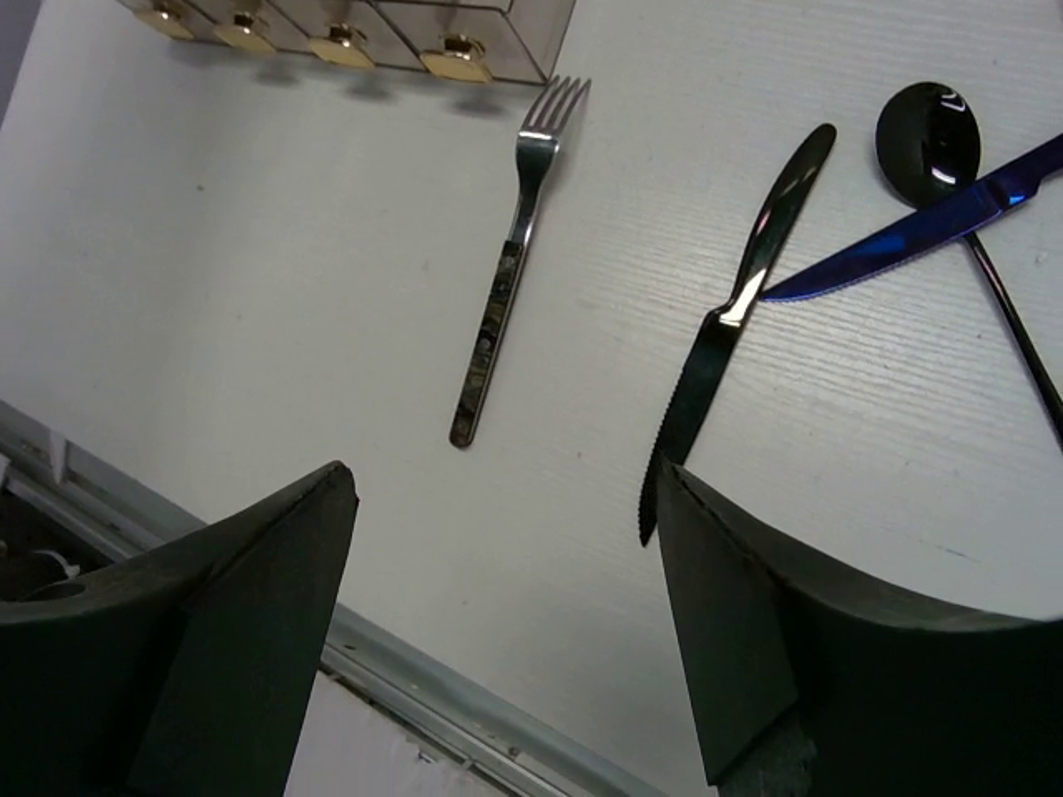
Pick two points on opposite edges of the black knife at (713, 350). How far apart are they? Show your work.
Physical size ≈ 20.2 cm
Endpoints: (639, 510), (817, 128)
Size in the image = sqrt((817 - 639)^2 + (510 - 128)^2) = 421 px
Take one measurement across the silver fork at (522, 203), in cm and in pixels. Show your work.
Physical size ≈ 18.7 cm
Endpoints: (458, 400), (564, 78)
Size in the image = sqrt((564 - 458)^2 + (400 - 78)^2) = 339 px
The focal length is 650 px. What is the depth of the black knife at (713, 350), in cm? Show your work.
Distance from the camera = focal length * physical size / size in the image = 650 * 20.2 / 421 = 31.2 cm
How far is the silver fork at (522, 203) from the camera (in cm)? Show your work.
Distance from the camera = focal length * physical size / size in the image = 650 * 18.7 / 339 = 35.9 cm
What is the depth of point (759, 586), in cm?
8.4
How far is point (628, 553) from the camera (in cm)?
32.2
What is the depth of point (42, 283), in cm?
51.0
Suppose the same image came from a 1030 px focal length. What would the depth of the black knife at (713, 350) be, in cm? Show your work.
Distance from the camera = focal length * physical size / size in the image = 1030 * 20.2 / 421 = 49.4 cm
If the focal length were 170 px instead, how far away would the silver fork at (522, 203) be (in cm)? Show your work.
Distance from the camera = focal length * physical size / size in the image = 170 * 18.7 / 339 = 9.4 cm
